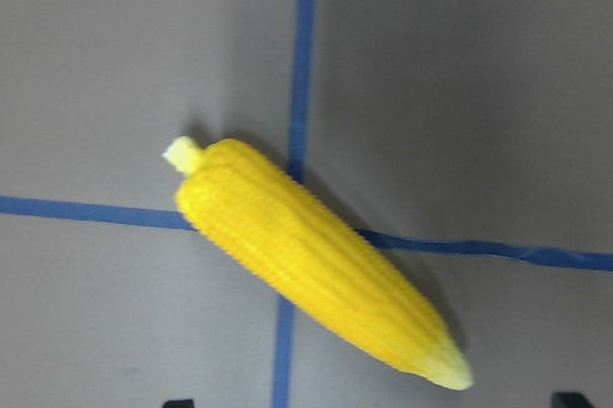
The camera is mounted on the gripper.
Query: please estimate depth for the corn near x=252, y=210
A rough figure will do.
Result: 28 cm
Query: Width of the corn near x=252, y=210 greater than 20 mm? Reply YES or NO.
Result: YES
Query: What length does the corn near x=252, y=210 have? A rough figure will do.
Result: 20 cm
